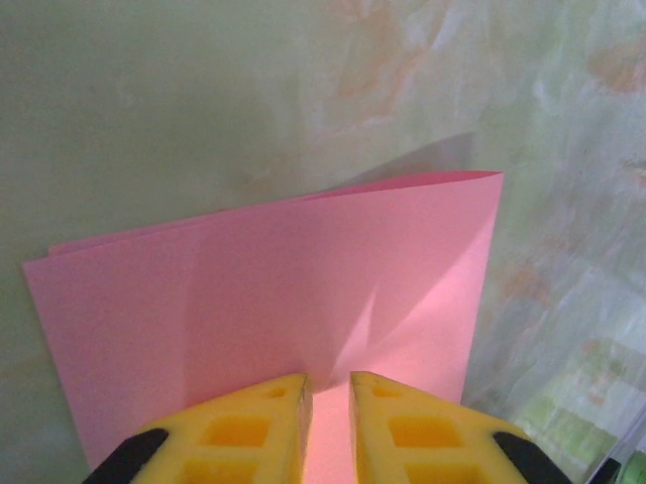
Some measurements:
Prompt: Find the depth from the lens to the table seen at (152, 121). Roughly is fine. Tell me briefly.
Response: It's about 6 cm away.

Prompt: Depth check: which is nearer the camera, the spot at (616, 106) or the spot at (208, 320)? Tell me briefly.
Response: The spot at (208, 320) is nearer the lens.

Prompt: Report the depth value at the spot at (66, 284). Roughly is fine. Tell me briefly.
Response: Close to 6 cm.

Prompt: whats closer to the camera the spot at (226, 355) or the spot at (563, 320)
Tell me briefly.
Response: It's the spot at (226, 355).

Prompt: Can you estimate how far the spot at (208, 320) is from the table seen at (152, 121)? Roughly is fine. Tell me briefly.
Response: Roughly 3 cm.

